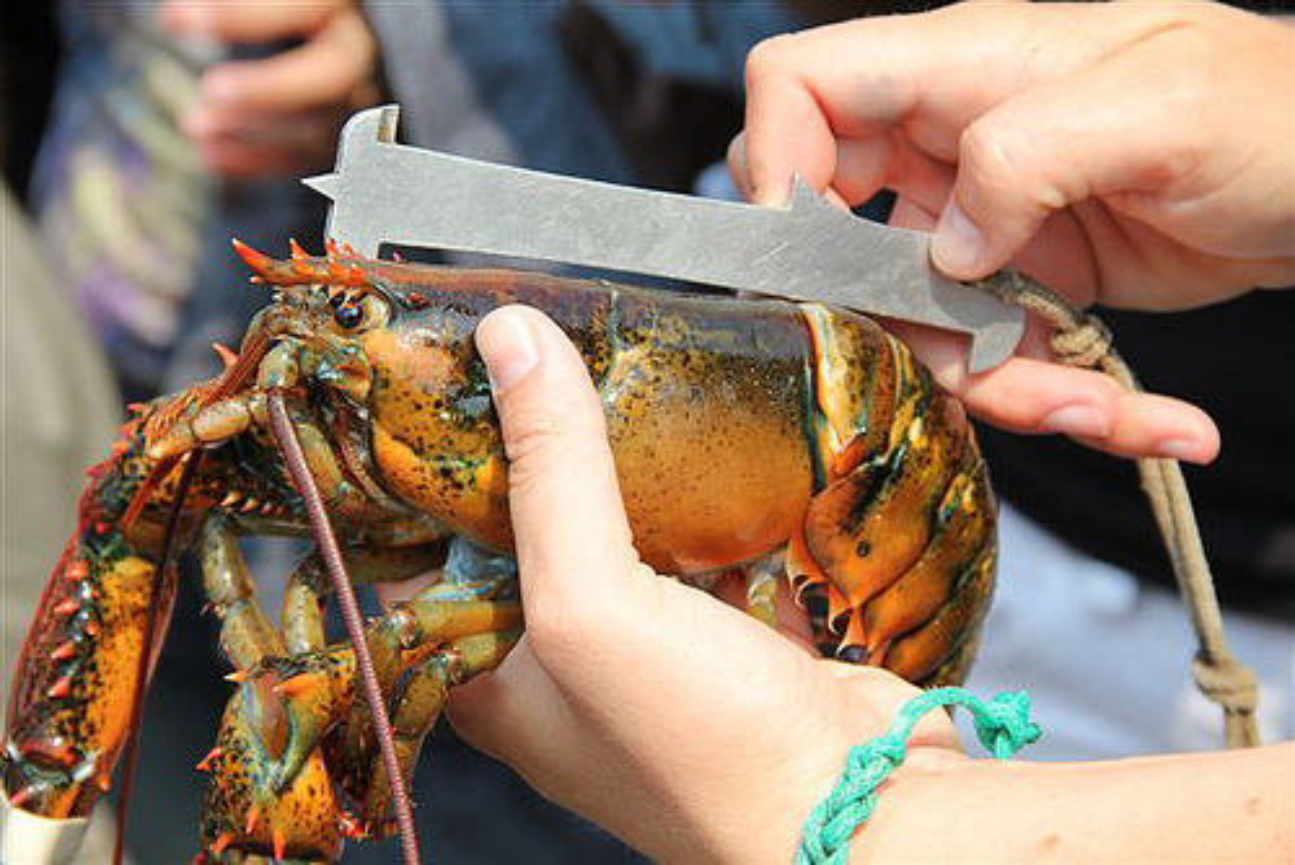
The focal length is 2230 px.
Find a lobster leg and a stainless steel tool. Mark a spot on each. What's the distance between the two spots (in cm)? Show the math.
Lobster leg: at (426, 716), depth ≈ 49.1 cm
Stainless steel tool: at (648, 231), depth ≈ 50.9 cm
Difference in the image plane ≈ 11.9 cm
Depth difference = 50.9 - 49.1 = 1.8 cm
Straight-line distance = sqrt(difference in the image plane^2 + depth difference^2) = sqrt(11.9^2 + 1.8^2) = 12.0 cm
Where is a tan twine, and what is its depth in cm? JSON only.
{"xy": [1164, 501], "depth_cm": 57.7}
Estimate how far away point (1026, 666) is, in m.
0.711
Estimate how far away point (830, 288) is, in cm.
53.3
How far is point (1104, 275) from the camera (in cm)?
61.3
